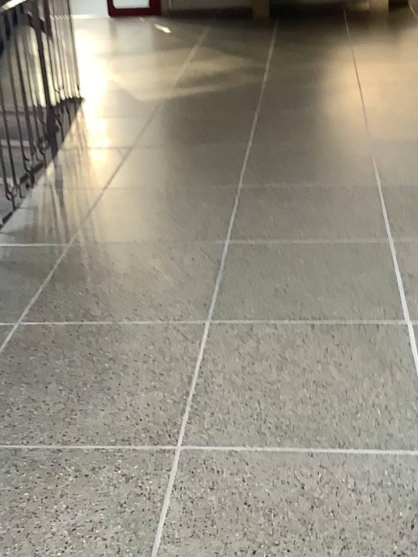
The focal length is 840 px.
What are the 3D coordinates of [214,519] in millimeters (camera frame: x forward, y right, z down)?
(2092, 16, 580)

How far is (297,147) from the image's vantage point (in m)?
4.59

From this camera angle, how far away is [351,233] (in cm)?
353

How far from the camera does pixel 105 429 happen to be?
2.46m

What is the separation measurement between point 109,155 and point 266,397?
2453 millimetres

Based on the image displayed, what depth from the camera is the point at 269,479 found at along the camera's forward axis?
7.23 feet

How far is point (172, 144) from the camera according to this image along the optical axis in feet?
15.6

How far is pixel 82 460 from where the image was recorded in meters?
2.34

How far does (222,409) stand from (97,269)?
111 cm

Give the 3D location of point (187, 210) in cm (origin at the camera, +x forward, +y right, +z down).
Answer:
(388, -10, -32)

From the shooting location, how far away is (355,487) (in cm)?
216

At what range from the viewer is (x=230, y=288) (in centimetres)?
316

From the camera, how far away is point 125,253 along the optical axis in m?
3.51

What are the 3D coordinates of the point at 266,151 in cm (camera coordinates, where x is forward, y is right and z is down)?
(456, 31, -70)

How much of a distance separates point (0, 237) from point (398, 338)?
6.02ft
